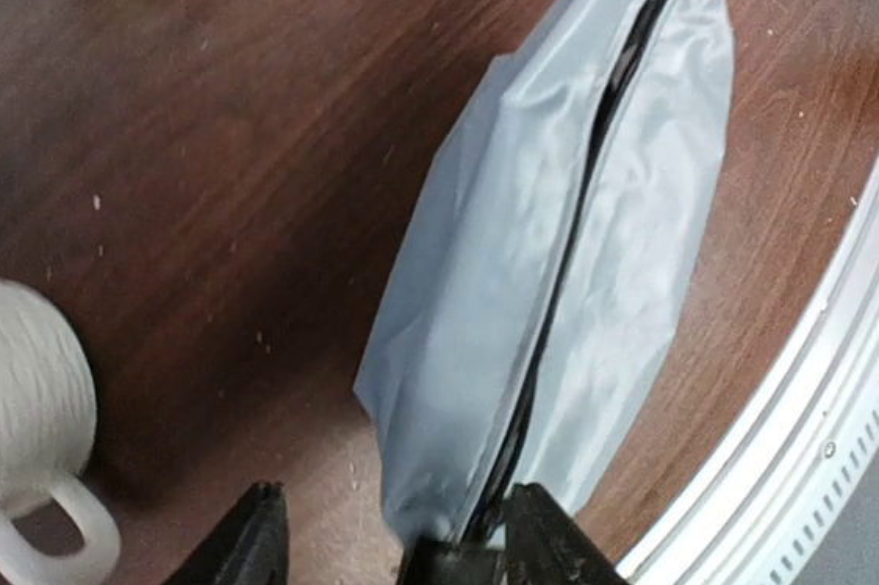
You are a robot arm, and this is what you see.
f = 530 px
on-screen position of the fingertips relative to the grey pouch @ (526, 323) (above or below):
below
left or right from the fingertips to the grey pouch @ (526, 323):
right
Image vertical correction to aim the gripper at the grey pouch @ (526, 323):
up
